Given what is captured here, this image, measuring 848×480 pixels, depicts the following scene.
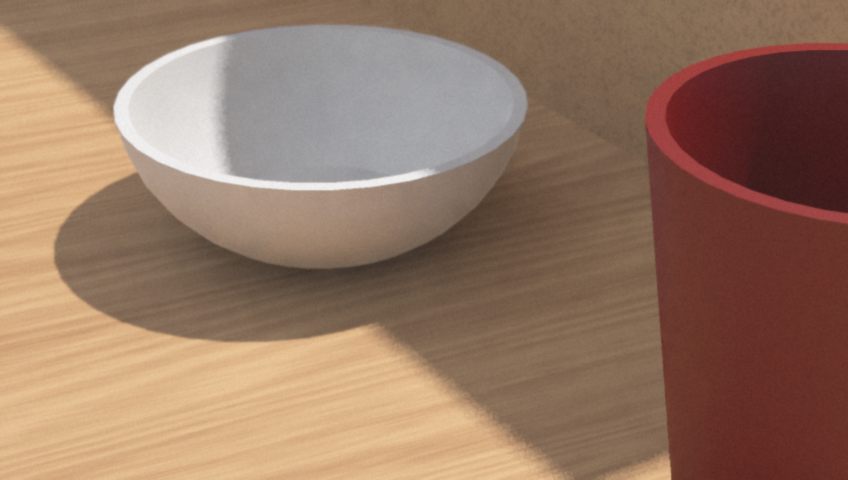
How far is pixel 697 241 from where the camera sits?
0.848ft

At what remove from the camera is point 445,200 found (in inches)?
14.57

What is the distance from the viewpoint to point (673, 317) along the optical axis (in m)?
0.273

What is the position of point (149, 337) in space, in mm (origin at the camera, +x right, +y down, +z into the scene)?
(-56, 20, 367)

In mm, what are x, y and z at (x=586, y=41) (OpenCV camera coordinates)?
(40, -49, 448)

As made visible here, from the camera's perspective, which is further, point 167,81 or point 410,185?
point 167,81

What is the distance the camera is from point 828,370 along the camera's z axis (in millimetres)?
255

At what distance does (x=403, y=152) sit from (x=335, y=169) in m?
0.017

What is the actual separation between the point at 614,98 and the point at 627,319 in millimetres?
87

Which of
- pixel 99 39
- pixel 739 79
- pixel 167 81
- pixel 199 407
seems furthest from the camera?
pixel 99 39

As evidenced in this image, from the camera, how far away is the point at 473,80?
16.47 inches

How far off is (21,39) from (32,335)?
166 mm

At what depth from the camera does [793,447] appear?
264mm

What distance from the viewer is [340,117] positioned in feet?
1.424

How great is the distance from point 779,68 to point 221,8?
0.269 m

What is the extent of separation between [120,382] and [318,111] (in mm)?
107

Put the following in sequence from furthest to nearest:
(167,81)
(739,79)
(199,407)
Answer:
(167,81) → (199,407) → (739,79)

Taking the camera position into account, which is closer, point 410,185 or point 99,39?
point 410,185

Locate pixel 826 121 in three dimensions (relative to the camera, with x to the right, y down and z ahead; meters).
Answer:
(0.066, -0.020, 0.299)

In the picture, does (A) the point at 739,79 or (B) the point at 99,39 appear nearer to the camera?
(A) the point at 739,79

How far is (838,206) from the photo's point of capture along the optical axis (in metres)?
0.304

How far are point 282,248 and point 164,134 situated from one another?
56 millimetres

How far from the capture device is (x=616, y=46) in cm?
43.8
